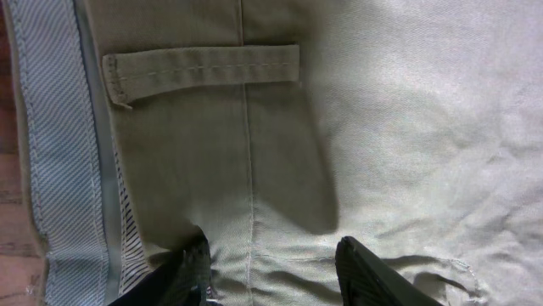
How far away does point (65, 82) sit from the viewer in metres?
0.070

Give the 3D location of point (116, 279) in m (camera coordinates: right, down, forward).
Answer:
(-0.050, 0.040, 0.086)

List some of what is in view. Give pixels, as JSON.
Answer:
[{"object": "cloth", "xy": [407, 127]}]

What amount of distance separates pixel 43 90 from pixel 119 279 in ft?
0.193

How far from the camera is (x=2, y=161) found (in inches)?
2.78

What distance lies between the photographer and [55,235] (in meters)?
0.077

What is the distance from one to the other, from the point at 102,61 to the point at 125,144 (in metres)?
0.022

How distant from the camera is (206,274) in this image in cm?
9.4

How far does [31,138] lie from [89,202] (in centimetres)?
2.2

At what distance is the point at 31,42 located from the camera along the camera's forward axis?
6.5 cm

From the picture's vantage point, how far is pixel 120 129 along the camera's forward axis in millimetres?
77

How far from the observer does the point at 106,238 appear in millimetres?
83

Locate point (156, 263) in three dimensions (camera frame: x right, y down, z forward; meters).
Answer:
(-0.038, 0.036, 0.088)

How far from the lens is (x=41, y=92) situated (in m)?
0.068
